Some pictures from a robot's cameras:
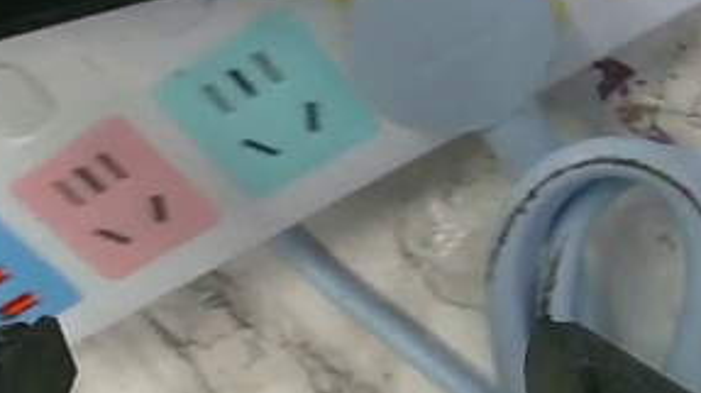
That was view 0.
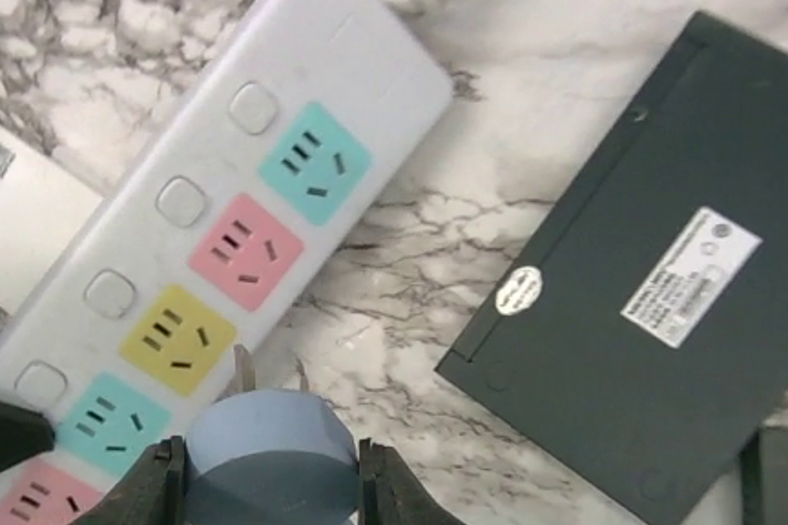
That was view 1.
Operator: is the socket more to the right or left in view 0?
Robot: Left
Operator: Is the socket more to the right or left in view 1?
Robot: Left
